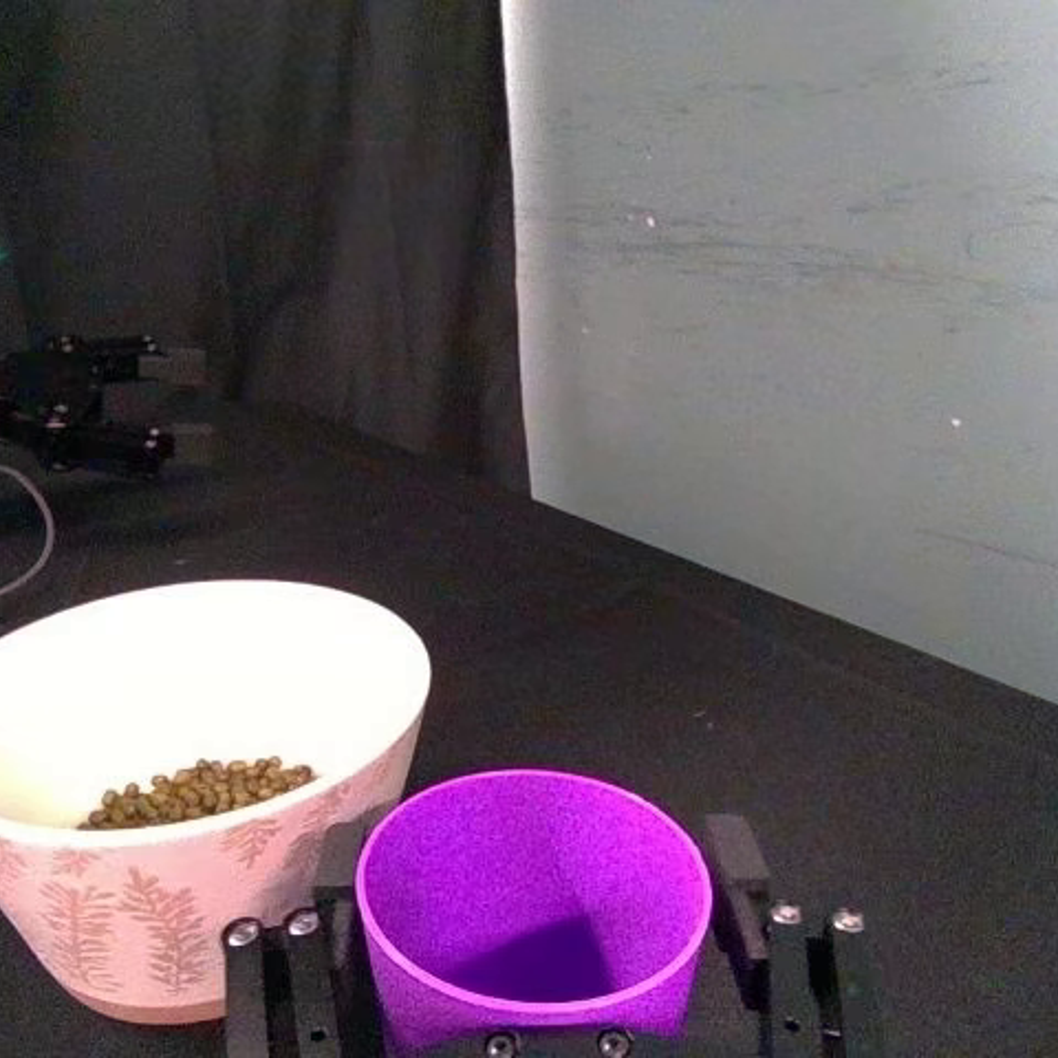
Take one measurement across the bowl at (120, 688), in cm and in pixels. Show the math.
Actual span ≈ 12.8 cm
Edges: (14, 927), (295, 582)
Apparent span = √((295 − 14)² + (927 − 582)²) = 445 px
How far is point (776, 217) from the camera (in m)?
0.727
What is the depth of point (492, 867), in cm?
16.0
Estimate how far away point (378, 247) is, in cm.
94.0
